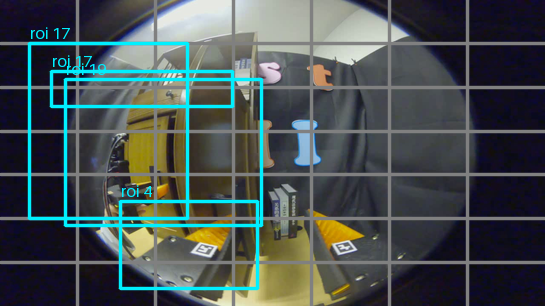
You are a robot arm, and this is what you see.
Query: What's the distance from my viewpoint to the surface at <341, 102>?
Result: 79 centimeters
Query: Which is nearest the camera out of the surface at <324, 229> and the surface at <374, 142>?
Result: The surface at <324, 229>
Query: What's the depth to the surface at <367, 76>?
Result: 68 centimeters
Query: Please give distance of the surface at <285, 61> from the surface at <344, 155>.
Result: 86 centimeters
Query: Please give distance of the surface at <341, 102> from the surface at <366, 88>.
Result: 28 centimeters
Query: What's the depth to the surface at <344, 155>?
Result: 76 centimeters
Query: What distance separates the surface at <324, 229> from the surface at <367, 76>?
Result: 116 centimeters
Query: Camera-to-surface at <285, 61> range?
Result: 78 centimeters
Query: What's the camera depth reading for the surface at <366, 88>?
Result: 71 centimeters
